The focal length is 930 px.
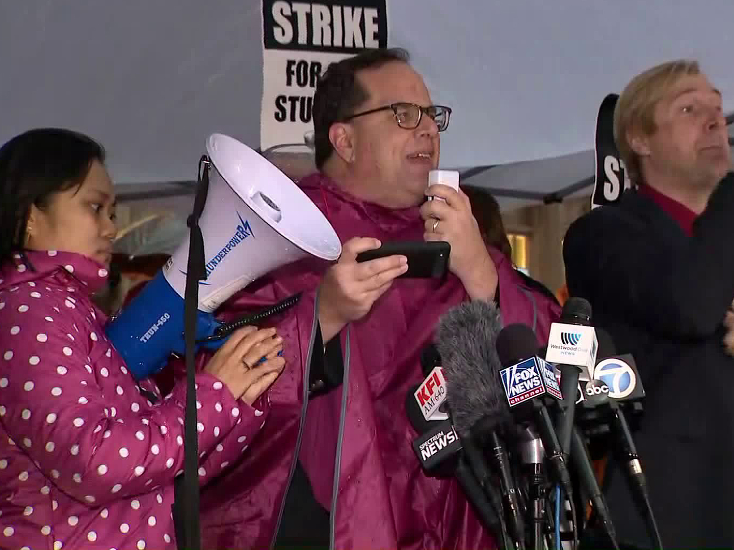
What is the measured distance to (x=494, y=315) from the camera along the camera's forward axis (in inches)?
64.9

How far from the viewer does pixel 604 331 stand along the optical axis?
5.65ft

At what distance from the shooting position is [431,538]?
2.07 metres

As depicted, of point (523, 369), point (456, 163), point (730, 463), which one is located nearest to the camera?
point (523, 369)

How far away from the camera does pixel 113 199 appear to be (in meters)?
2.05

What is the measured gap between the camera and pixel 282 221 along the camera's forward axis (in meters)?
1.83

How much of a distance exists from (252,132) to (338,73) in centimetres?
356

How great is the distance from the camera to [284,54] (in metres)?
3.98

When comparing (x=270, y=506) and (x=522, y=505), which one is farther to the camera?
(x=270, y=506)

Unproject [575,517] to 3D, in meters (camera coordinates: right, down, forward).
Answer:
(0.34, 0.40, 1.53)

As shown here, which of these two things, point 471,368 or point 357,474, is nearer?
point 471,368

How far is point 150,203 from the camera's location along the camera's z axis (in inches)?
287

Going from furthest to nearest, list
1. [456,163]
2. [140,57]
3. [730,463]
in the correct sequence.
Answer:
[456,163]
[140,57]
[730,463]

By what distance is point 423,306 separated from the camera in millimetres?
2236

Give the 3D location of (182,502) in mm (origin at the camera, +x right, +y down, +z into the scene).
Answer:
(-374, 464, 1896)

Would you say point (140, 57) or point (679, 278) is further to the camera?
point (140, 57)

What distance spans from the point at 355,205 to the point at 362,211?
0.02 meters

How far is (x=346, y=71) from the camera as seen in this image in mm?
2430

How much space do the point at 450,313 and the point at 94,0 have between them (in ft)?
11.6

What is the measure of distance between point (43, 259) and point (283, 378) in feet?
1.82

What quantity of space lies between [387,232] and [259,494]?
697 mm

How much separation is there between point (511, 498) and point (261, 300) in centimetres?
93

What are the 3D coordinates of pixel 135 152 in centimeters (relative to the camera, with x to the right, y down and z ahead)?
(-156, -83, 631)
